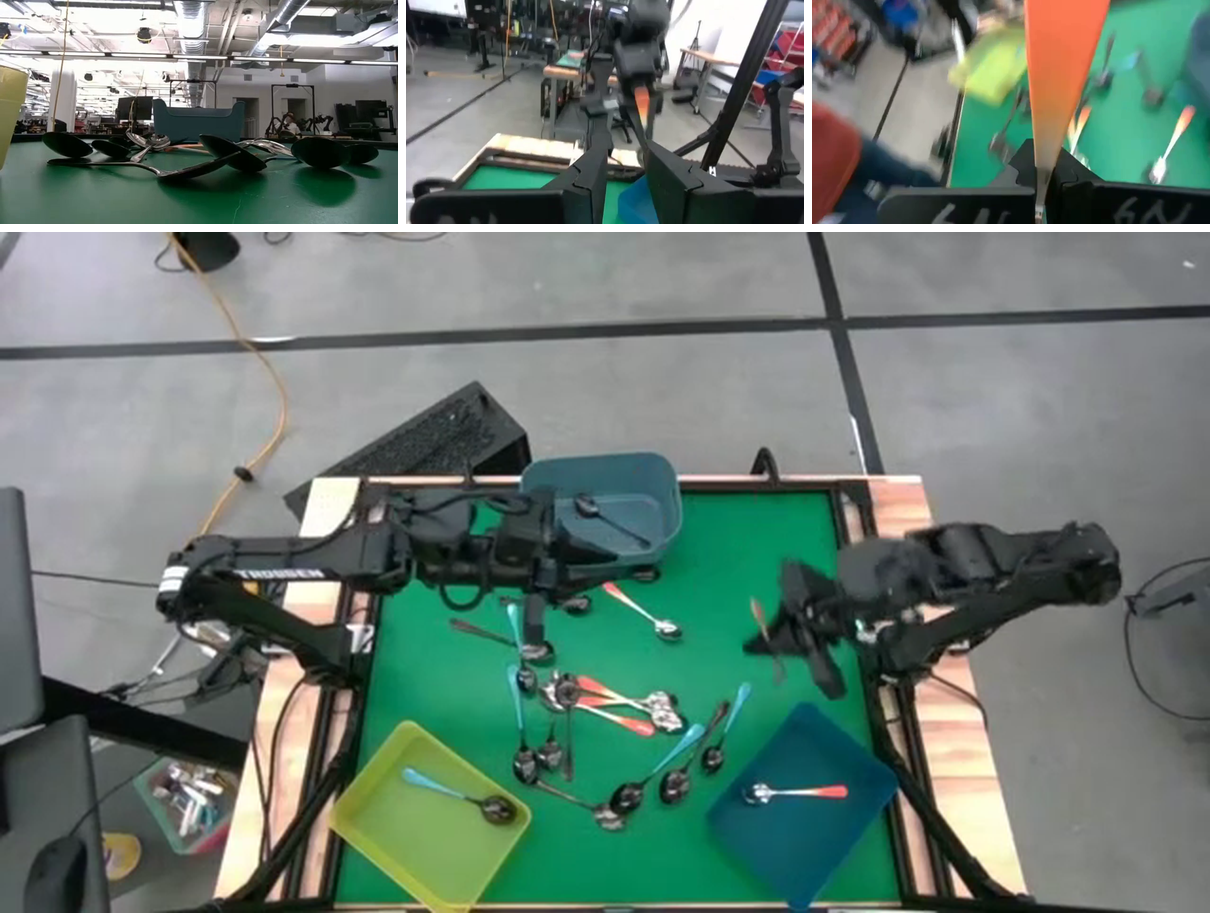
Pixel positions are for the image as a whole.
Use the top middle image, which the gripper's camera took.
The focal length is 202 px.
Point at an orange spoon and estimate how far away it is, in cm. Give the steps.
Location: (642, 106)
Edge pixels: (641, 86), (644, 127)
Size in pixels = sqrt((644 - 641)^2 + (127 - 86)^2) = 41 px
Physical size: about 6.2 cm
Distance from the camera = focal length * physical size / size in pixels = 202 * 6.2 / 41 = 30.5 cm
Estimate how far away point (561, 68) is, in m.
1.880
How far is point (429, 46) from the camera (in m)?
4.456
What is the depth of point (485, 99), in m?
2.809
